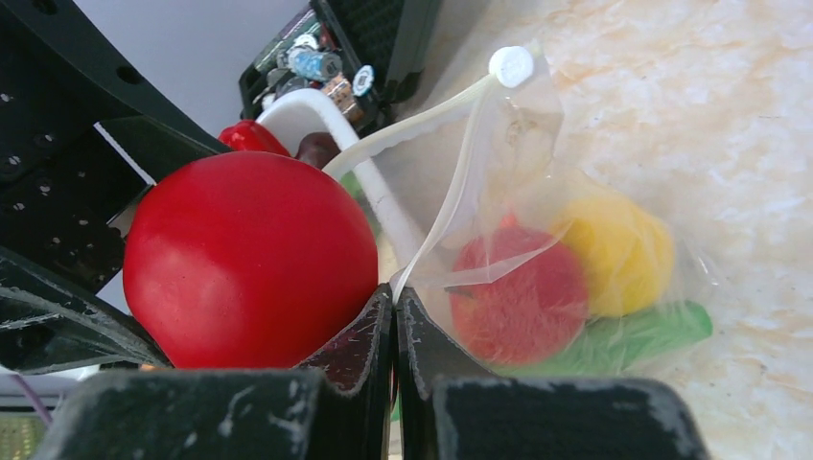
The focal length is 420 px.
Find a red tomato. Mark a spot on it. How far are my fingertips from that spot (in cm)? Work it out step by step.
Where the fingertips would meet: pixel (395, 290), depth ≈ 14.9 cm
Red tomato: pixel (252, 259), depth ≈ 11.0 cm
Forward = object depth − fingertip depth = 11.0 − 14.9 = -3.9 cm
Right of the fingertips ≈ -3.7 cm
Down from the fingertips ≈ -1.3 cm
Total distance = √(forward² + right² + down²) = √((-3.9)² + (-3.7)² + (-1.3)²) = 5.5 cm
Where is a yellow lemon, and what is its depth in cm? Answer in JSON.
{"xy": [616, 237], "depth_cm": 24.3}
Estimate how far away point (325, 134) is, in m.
0.434
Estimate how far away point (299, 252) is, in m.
0.116
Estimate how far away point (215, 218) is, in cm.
11.3
